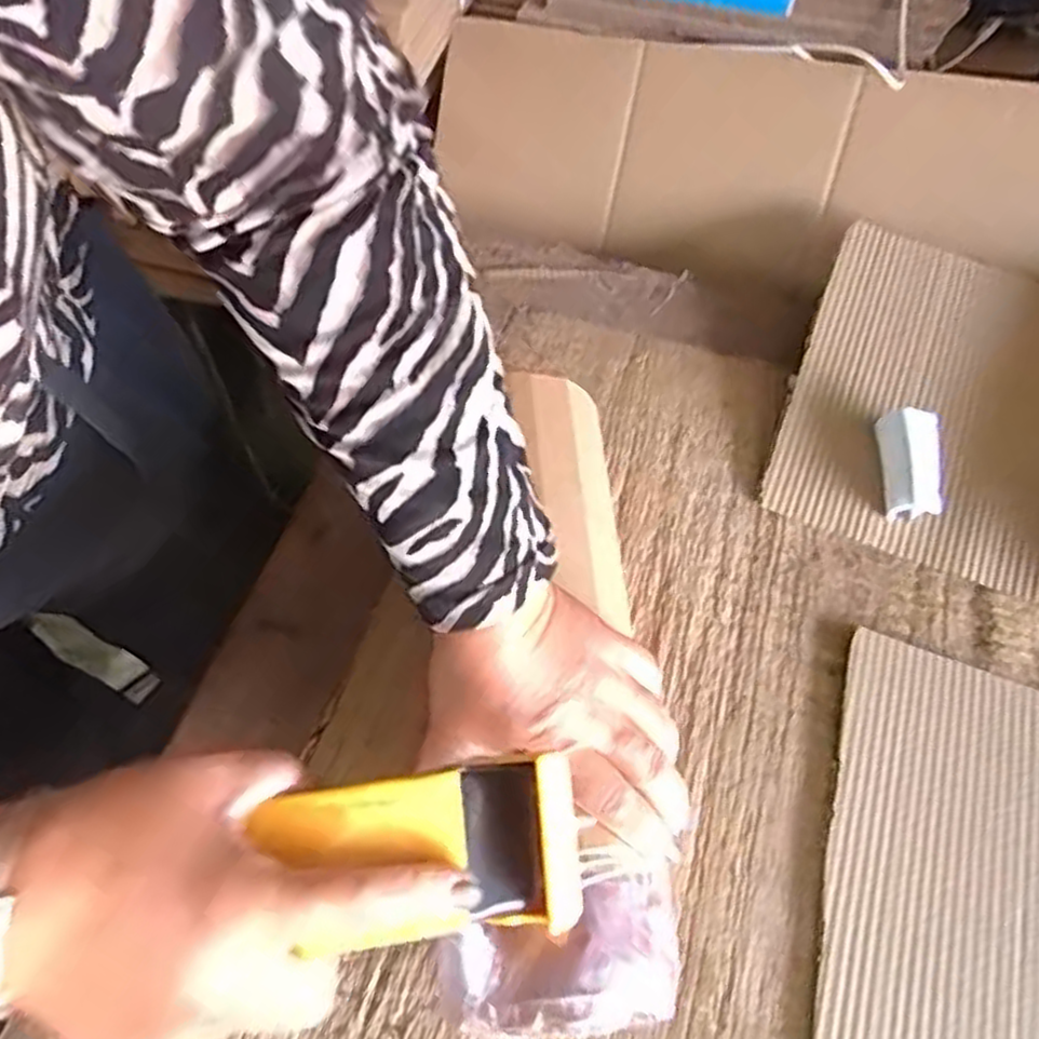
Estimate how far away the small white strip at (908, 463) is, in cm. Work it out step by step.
Opposite edges: (905, 406), (912, 519)
Actual size: about 8.3 cm
Apparent size = sqrt((912 - 905)^2 + (519 - 406)^2) = 113 px
Focal length: about 780 px
Distance = focal length * actual size / apparent size = 780 * 8.3 / 113 = 57.3 cm
